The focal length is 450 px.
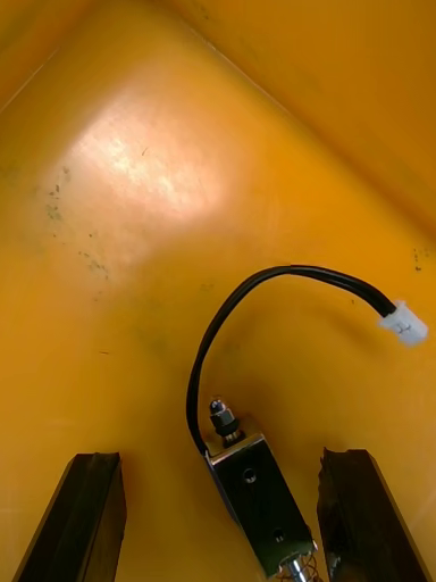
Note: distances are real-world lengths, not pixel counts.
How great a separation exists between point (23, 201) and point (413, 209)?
0.101 m

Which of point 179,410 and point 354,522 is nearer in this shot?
point 354,522

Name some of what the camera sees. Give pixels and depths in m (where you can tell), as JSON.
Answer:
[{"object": "white plug", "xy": [404, 327], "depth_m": 0.089}, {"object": "black cable", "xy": [237, 296]}]

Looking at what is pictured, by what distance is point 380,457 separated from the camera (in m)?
0.121

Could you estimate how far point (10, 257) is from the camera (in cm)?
11.1

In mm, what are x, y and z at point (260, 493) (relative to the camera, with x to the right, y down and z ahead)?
(10, 45, 104)

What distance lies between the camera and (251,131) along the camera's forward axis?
0.380ft

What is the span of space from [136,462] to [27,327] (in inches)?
1.69

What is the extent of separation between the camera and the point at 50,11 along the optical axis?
101mm

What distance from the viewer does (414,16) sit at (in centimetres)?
7.0

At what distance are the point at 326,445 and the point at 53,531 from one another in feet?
0.224

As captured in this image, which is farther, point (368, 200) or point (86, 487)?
point (368, 200)

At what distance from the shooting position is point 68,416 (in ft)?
0.370

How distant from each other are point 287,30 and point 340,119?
2.5 centimetres

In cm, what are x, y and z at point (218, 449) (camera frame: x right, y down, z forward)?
(0.0, 3.8, 11.0)

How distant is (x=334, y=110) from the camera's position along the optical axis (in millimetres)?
105

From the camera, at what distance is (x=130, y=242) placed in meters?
0.114
